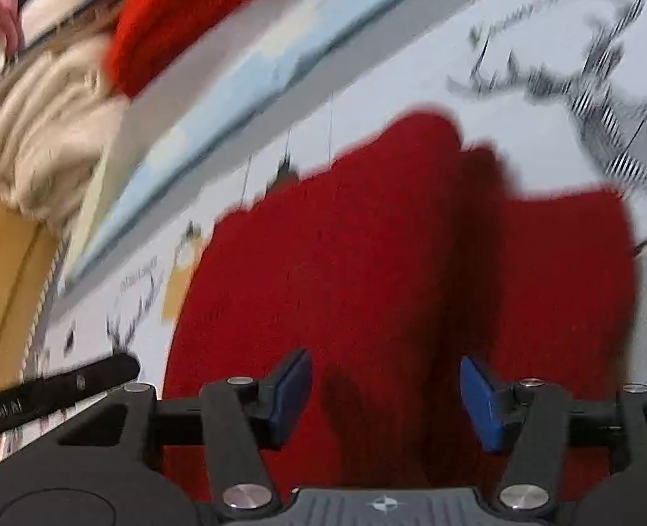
Measured from the camera, pixel (27,120) is 0.915 m away.
Measured from the camera, the closer of pixel (643,222) and pixel (135,341) is pixel (643,222).
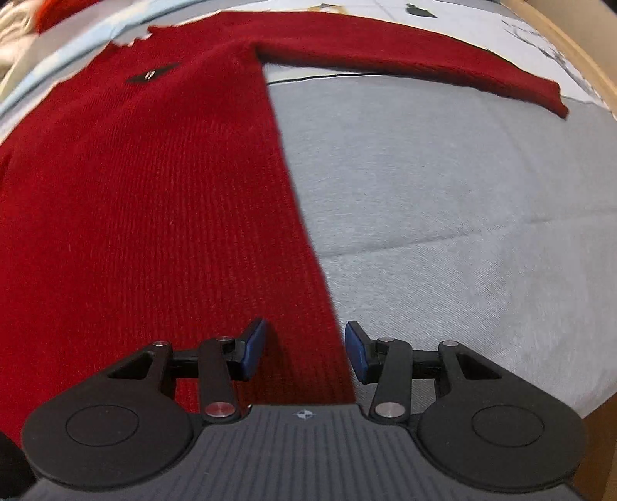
Measured from the camera, pixel (221,379) is 0.070 m away.
Measured from the camera, the closer of pixel (470,230) and pixel (188,114) is pixel (470,230).
